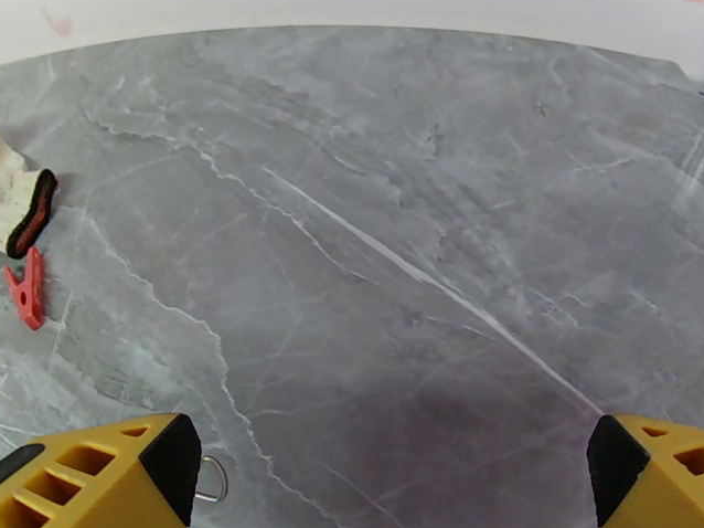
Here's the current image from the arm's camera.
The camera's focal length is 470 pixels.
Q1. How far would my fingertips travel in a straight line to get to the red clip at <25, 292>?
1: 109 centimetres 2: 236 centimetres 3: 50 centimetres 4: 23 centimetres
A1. 4

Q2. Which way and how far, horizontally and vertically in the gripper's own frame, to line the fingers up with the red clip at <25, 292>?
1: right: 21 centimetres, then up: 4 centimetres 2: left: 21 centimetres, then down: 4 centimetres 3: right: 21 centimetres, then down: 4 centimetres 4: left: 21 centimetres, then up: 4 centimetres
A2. 2

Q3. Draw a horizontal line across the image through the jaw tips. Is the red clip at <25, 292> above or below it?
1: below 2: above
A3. 2

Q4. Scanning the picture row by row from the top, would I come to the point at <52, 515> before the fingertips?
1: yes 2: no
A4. 2

